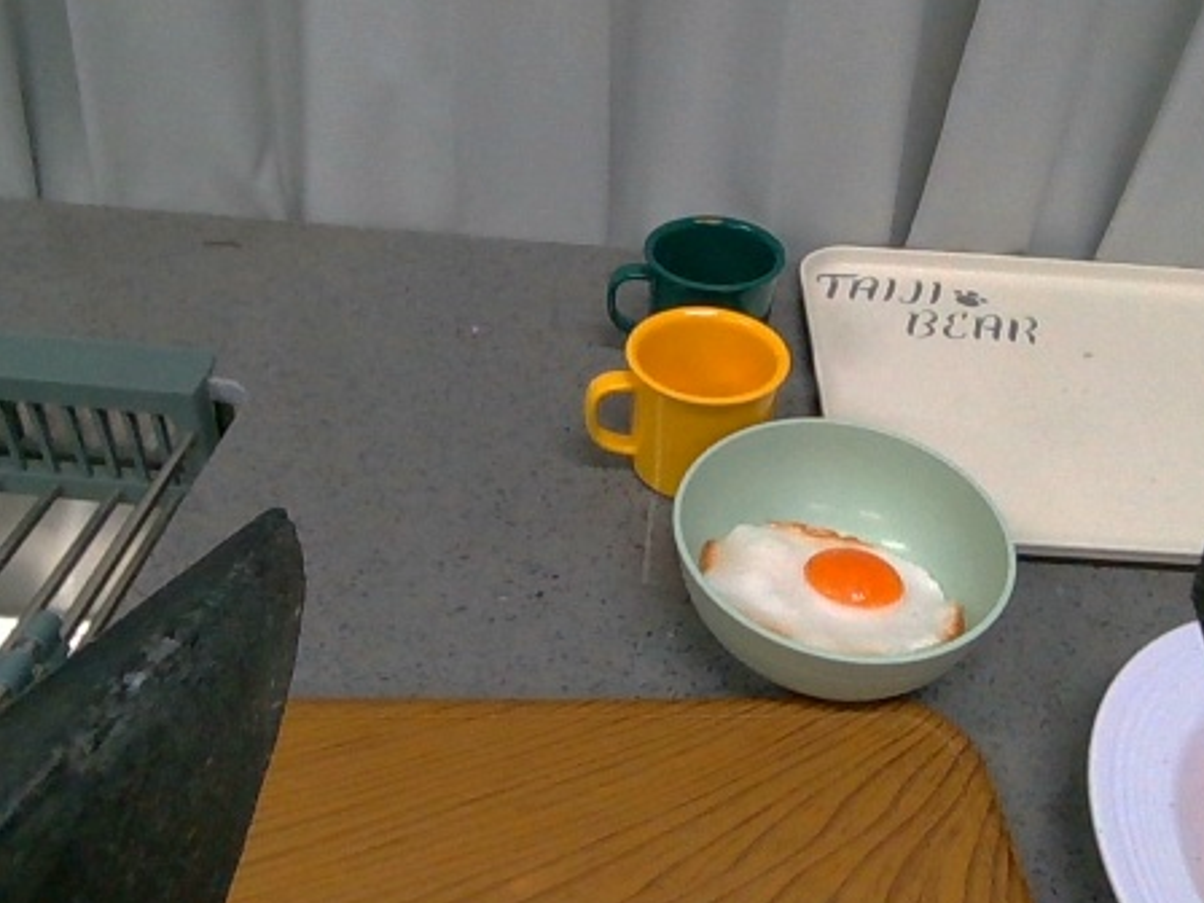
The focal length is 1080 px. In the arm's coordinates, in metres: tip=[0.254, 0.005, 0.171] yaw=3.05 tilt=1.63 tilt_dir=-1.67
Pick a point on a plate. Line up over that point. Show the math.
Plate: at (1199, 877)
Spot straight below the gripper: below the image
Error right in the image ≈ 0.178 m
Error up in the image ≈ 0.148 m
Image right, in the arm's axes = (cos(yaw), sin(yaw)) = (cos(3.05), sin(3.05)) = (-0.996, 0.091)
Image up, in the arm's axes = (-sin(yaw), cos(yaw)) = (-0.091, -0.996)
Move = error right × image right + error up × image up = 0.178 × (-0.996, 0.091) + 0.148 × (-0.091, -0.996) = (-0.191, -0.131) m
Target = tip + move = (0.254, 0.005) + (-0.191, -0.131) = (0.063, -0.126) m
Length of the move = √((-0.191)² + (-0.131)²) = 0.232 m
Already lined up (within 0.02 m)? 0.232 ≥ 0.02, so no
